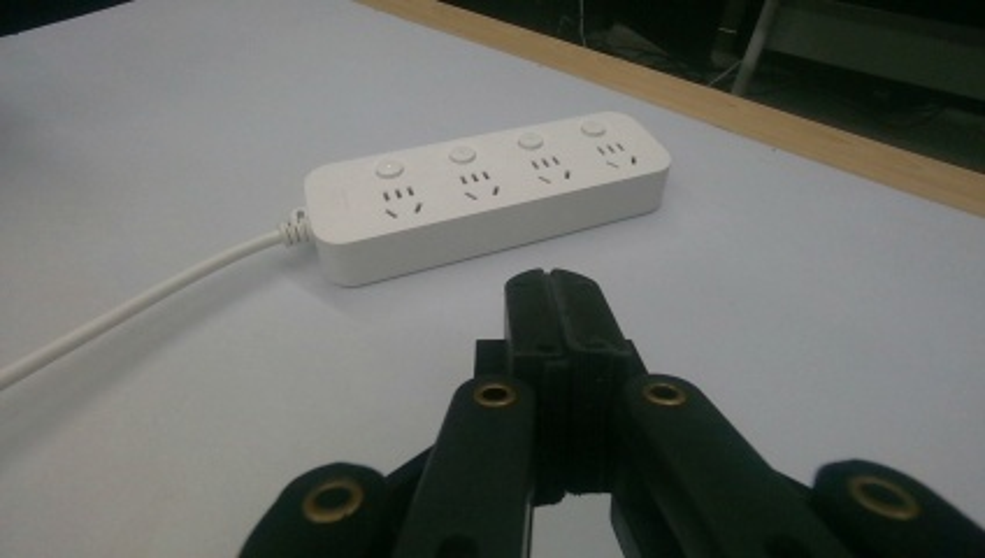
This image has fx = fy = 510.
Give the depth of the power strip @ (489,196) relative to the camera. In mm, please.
267 millimetres

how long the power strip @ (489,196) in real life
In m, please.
0.203 metres

